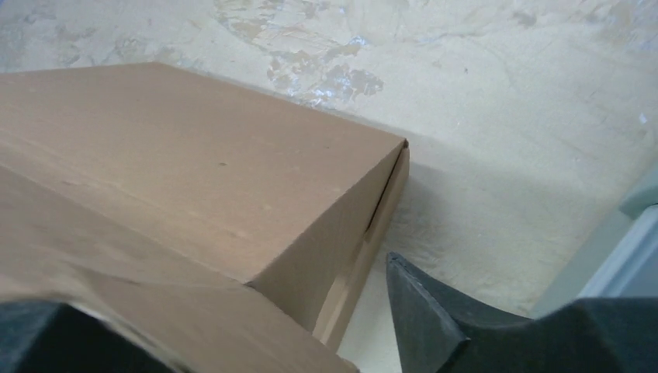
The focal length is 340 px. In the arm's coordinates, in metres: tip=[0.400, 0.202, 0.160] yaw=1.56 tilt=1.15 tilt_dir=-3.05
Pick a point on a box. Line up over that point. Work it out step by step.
Box: pixel (199, 194)
Going straight down, the gripper lands at: (359, 270)
Gap right in the picture ≈ -0.045 m
Gap up in the picture ≈ 0.019 m
Picture right, in the arm's axes = (cos(yaw), sin(yaw)) = (cos(1.56), sin(1.56)) = (0.011, 1.000)
Picture up, in the arm's axes = (-sin(yaw), cos(yaw)) = (-1.000, 0.011)
Move = gap right * picture right + gap up * picture up = -0.045 * (0.011, 1.000) + 0.019 * (-1.000, 0.011) = (-0.019, -0.045) m
Goal = tip + move = (0.400, 0.202) + (-0.019, -0.045) = (0.381, 0.157) m
Distance to move = sqrt((-0.019)^2 + (-0.045)^2) = 0.049 m
Lined up before the move (within 0.02 m)? 0.049 >= 0.02, so no
